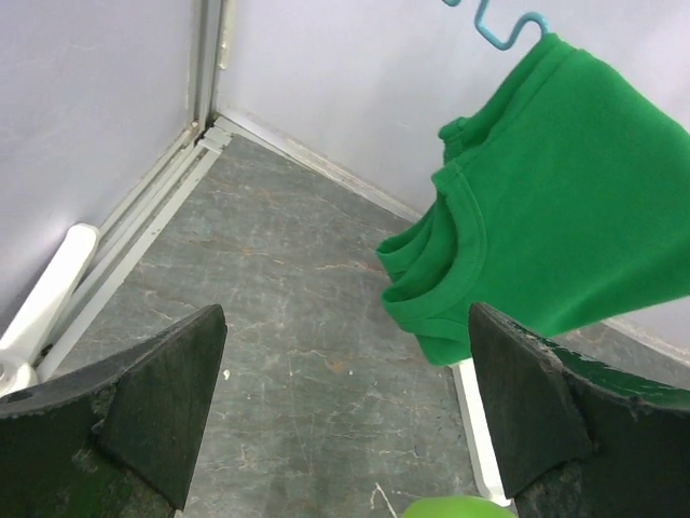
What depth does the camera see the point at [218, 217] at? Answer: 54.6 cm.
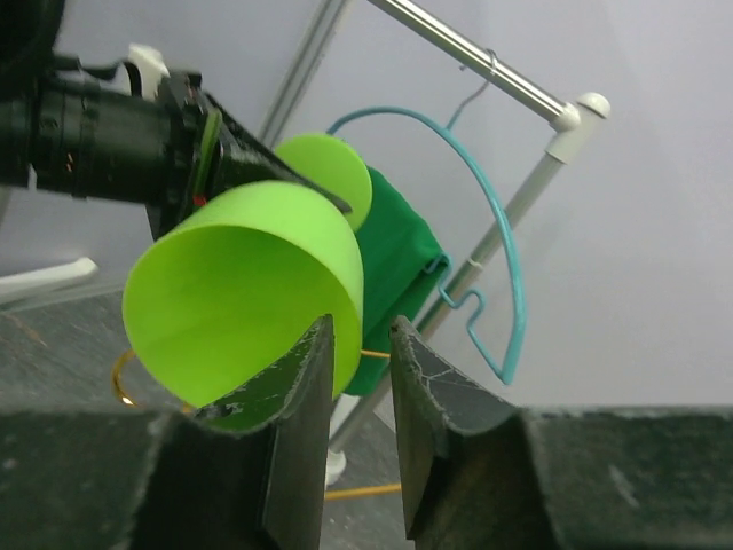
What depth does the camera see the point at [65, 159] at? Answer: 20.2 cm.
